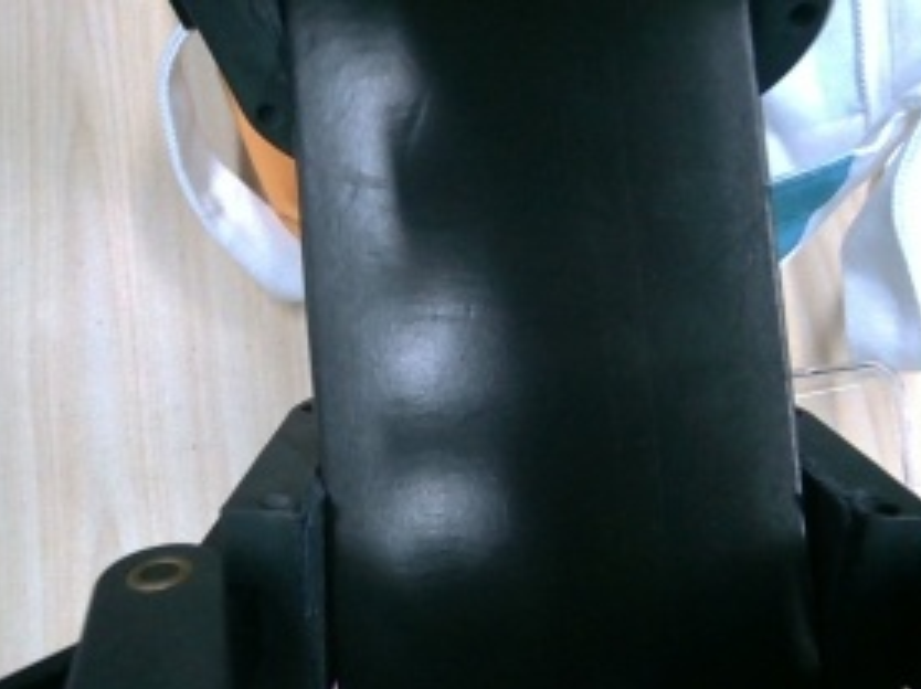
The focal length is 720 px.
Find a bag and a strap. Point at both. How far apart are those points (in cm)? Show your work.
Bag: at (863, 107), depth ≈ 21.1 cm
Strap: at (240, 220), depth ≈ 23.7 cm
Difference across the image ≈ 19.4 cm
Depth difference = 23.7 − 21.1 = 2.6 cm
Total distance = √(difference across the image² + depth difference²) = √(19.4² + 2.6²) = 19.6 cm
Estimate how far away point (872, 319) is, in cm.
22.3
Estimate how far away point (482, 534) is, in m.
0.07
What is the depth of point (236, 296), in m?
0.26
